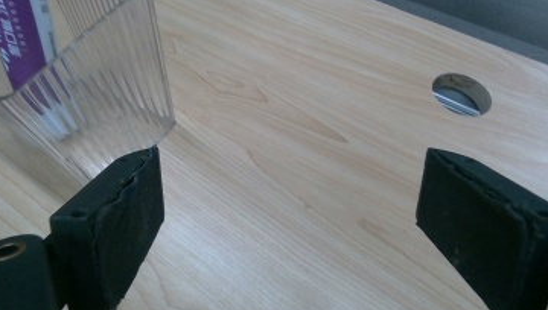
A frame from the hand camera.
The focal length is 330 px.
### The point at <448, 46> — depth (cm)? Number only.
32.1

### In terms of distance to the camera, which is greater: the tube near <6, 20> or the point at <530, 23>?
point at <530, 23>

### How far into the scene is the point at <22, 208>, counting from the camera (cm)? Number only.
21.1

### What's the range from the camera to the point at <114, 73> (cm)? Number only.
16.7

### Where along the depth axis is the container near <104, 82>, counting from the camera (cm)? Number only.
16.4

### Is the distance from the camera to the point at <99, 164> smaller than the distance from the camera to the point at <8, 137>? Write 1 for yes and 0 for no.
1

